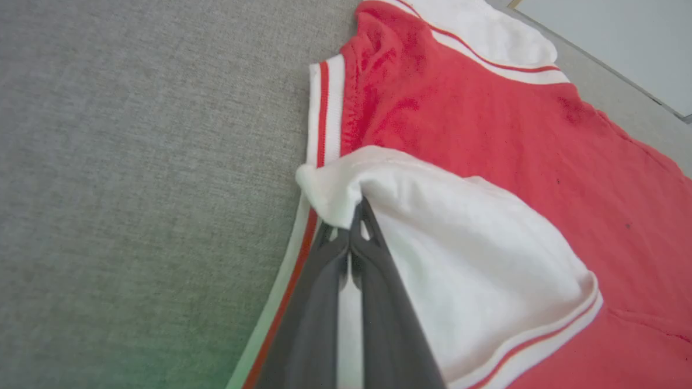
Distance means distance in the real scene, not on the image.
- Distance (point x=319, y=146, point x=106, y=127): 0.078 m.
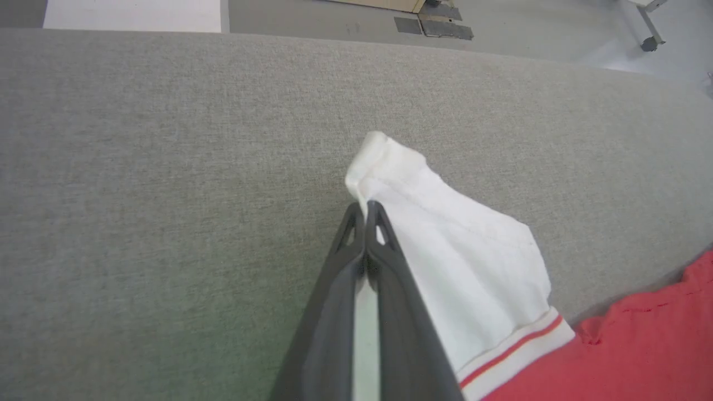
- Distance (point x=454, y=66, point x=131, y=241): 0.233 m.
